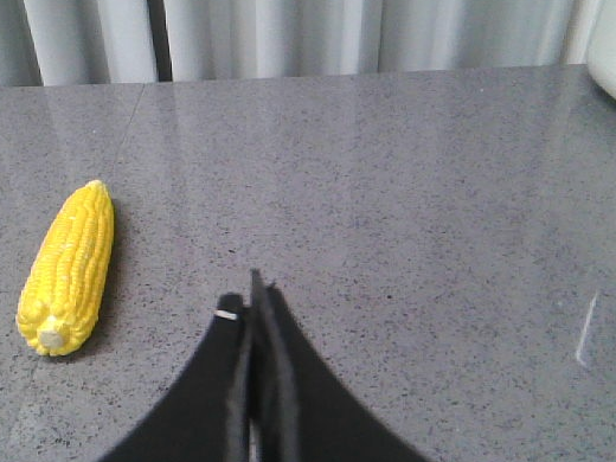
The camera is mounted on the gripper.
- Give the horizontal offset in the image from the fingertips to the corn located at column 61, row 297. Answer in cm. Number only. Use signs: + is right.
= -11.7
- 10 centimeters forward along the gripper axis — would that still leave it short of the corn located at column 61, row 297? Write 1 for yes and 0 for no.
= 1
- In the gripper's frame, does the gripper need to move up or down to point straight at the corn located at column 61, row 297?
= down
